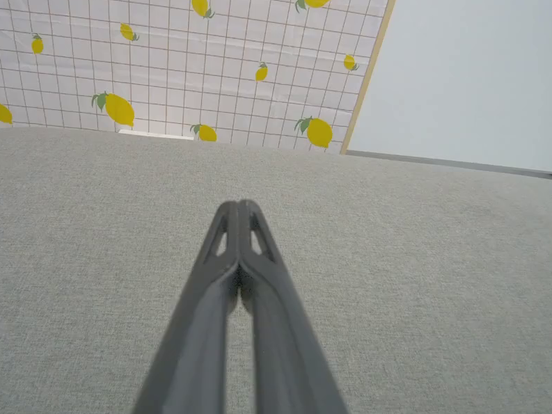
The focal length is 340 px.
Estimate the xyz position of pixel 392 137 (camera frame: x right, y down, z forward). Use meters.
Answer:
(0.402, -0.247, 1.242)

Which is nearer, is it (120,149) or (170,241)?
(170,241)

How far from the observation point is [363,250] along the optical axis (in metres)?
0.335

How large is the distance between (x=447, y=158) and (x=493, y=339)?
1177 mm

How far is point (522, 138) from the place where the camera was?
1327 millimetres

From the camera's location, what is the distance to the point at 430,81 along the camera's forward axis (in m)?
1.138

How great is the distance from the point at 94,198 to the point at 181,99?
0.673m

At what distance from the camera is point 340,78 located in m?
0.949

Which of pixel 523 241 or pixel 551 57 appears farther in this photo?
pixel 551 57

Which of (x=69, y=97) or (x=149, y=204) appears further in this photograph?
(x=69, y=97)

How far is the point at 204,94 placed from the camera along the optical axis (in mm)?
917

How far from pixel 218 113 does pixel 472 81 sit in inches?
32.78

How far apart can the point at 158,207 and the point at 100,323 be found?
0.431 feet

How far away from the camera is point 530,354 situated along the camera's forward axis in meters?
0.283

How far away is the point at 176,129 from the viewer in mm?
958

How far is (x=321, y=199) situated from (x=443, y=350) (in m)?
0.184

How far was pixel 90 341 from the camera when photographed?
0.683 feet

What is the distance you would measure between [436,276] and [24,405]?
1.066 feet

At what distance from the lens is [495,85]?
1.184 metres

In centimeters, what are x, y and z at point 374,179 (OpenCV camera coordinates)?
(12.9, -3.8, 47.0)

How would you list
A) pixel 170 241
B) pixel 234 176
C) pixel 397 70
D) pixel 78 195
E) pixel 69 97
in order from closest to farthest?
pixel 170 241
pixel 78 195
pixel 234 176
pixel 69 97
pixel 397 70

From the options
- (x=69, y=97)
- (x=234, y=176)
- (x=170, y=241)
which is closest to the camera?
(x=170, y=241)

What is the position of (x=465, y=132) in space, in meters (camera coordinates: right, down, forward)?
(0.661, -0.266, 1.275)
